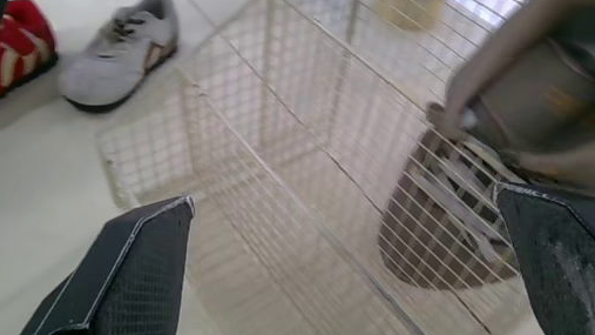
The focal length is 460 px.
(1) Can you tell how far the basket is from the camera?
Solution: 360mm
(2) From the image, estimate how long the small white shoe at (137, 39) really is.
Solution: 152mm
